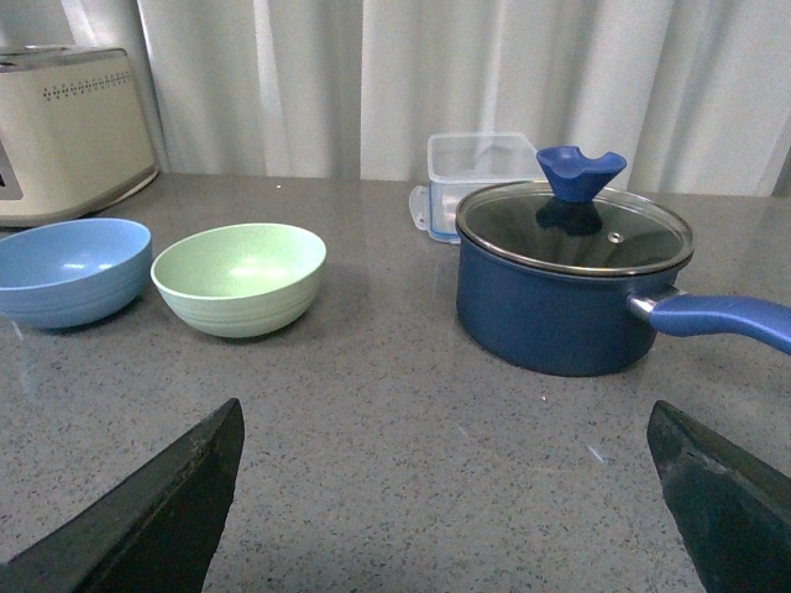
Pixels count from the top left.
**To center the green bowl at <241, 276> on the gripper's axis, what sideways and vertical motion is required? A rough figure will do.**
15 cm left / 13 cm down.

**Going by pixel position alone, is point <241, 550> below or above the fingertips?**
Below.

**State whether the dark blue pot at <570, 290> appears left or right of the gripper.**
Right.

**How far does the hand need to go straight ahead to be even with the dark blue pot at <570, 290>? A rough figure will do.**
19 cm.

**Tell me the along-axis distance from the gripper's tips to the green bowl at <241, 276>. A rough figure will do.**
31 cm.

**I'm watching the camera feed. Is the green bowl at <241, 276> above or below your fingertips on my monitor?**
Above.

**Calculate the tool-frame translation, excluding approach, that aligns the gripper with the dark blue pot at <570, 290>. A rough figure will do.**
10 cm right / 7 cm down.

